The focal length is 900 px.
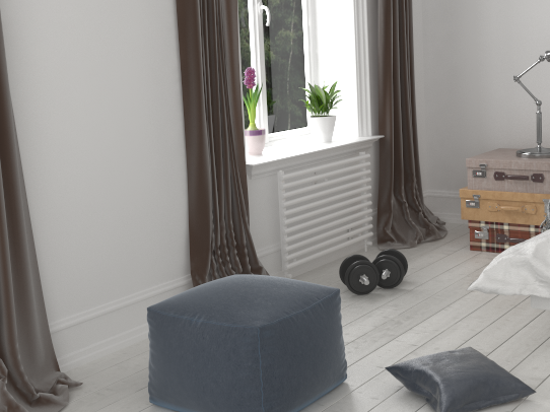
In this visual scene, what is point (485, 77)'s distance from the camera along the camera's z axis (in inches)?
229

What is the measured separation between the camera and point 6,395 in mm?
3180

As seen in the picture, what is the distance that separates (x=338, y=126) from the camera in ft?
18.3

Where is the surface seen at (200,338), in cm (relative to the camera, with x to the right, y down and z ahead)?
(-25, 44, 305)

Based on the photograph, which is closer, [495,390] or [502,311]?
[495,390]

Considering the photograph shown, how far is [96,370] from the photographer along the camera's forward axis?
3699 mm

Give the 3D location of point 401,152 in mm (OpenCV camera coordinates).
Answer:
(794, -334, 5606)

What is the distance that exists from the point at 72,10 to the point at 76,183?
2.28 feet

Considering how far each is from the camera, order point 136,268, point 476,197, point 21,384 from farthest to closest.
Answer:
point 476,197, point 136,268, point 21,384

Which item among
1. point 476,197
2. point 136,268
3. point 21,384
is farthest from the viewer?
point 476,197

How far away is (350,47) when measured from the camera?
543 cm

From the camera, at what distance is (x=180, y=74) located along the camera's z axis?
13.6ft

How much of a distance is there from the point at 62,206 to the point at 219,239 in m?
0.90

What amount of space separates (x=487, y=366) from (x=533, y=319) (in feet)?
3.09

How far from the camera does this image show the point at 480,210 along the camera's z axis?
5.23 m

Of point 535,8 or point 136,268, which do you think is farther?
point 535,8

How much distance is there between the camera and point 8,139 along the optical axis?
3265 millimetres

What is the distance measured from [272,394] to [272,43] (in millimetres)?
2762

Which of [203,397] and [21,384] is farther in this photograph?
[21,384]

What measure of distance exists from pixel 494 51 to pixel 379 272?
1982mm

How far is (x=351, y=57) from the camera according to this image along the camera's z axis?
5436mm

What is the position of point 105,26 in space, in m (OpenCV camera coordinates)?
(-0.71, -0.75, 3.76)

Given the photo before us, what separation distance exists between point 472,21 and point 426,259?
5.55 ft
